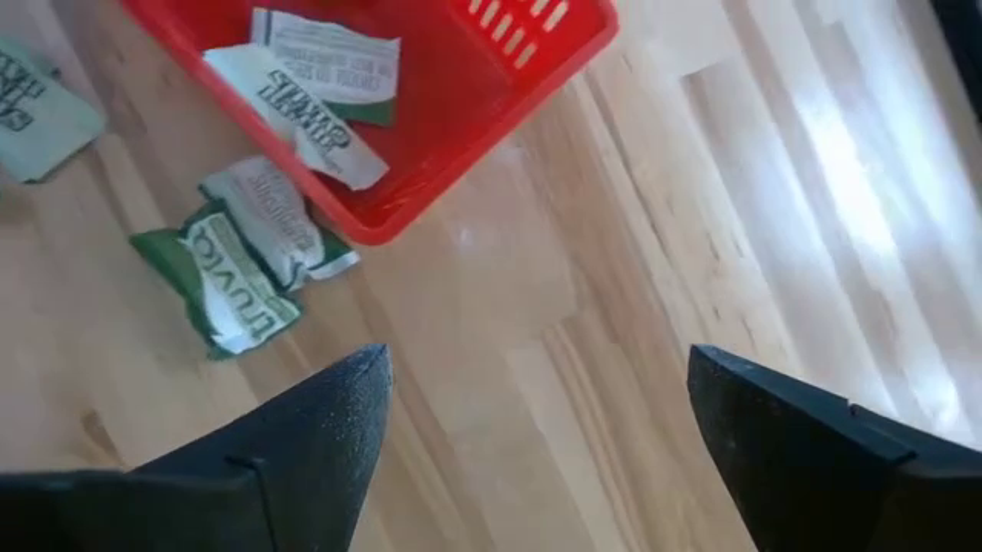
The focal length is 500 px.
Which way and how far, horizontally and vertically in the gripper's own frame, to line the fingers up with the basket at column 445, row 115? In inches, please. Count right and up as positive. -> (-1.3, 1.8)
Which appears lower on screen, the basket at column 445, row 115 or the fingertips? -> the fingertips
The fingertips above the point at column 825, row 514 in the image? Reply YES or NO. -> YES
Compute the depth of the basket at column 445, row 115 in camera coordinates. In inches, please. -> 7.8
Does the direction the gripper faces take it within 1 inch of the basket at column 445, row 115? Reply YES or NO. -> NO
